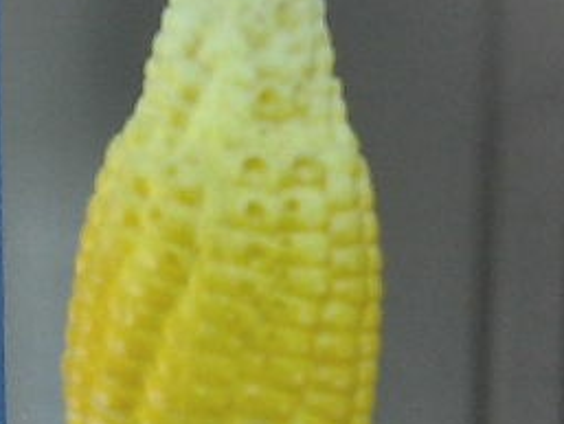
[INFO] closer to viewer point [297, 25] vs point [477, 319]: point [297, 25]
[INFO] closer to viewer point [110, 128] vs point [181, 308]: point [181, 308]
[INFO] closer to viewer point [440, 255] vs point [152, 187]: point [152, 187]
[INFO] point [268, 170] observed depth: 13.3cm
